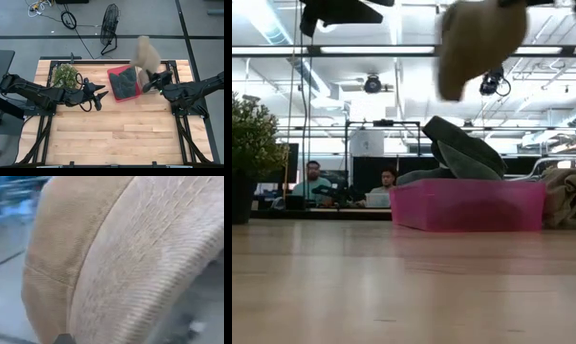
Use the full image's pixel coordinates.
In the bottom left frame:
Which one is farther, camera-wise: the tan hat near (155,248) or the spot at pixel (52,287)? spot at pixel (52,287)
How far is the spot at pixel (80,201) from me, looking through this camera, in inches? 5.3
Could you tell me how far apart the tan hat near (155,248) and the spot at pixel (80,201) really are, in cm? 5.5
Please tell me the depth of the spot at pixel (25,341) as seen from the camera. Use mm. 2173
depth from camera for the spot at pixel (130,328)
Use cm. 7.8
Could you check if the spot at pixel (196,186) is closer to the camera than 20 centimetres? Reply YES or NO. YES
